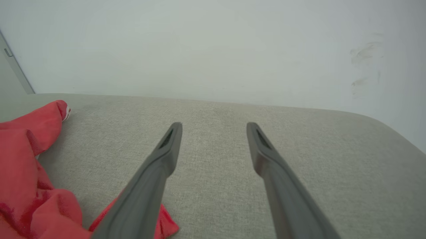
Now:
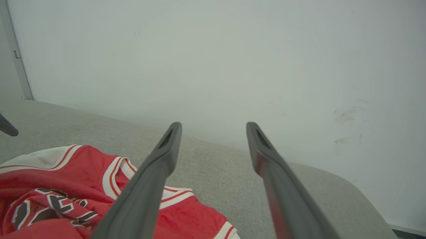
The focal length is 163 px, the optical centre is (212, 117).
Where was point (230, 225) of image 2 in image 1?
hidden
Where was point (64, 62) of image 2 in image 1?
[56, 48]
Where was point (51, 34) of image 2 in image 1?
[35, 19]
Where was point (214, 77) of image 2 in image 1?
[217, 34]
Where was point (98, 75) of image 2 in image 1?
[94, 55]
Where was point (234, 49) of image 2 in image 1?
out of view
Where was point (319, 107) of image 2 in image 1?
[334, 48]
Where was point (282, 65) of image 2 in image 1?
[291, 6]
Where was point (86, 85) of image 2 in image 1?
[84, 68]
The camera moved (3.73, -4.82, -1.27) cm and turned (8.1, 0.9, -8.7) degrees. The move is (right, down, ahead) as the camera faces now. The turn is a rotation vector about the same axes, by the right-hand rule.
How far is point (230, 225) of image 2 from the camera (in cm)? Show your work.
In image 1: hidden, so can't triangulate
Estimated depth ≈ 22.4 cm
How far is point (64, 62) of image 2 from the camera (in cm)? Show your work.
In image 1: (56, 48)
Lens distortion: too large to triangulate
Estimated depth ≈ 67.8 cm
